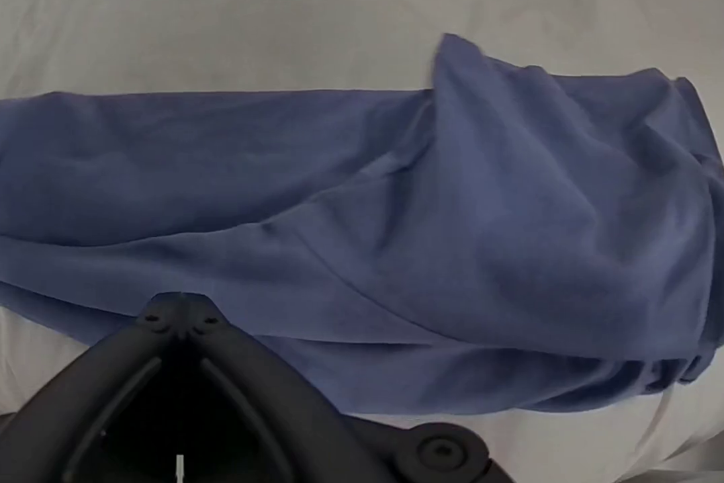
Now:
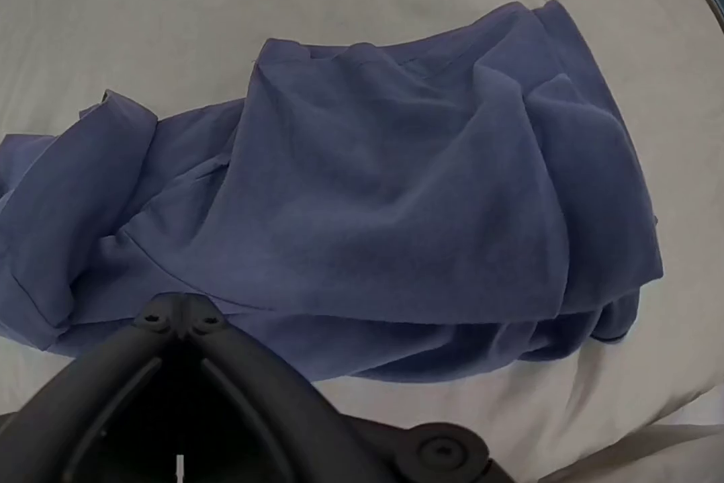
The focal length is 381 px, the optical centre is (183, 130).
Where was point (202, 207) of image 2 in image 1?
[386, 215]
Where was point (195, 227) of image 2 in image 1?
[379, 239]
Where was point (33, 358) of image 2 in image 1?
hidden
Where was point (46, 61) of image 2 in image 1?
out of view
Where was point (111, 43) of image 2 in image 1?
out of view
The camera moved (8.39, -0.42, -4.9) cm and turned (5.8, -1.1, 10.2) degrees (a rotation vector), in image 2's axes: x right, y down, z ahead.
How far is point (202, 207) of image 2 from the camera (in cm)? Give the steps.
Match in image 1: (386, 215)
Lens distortion: too large to triangulate
Depth ≈ 18.6 cm
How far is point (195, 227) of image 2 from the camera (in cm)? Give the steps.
Match in image 1: (379, 239)
Lens distortion: too large to triangulate
Depth ≈ 18.1 cm
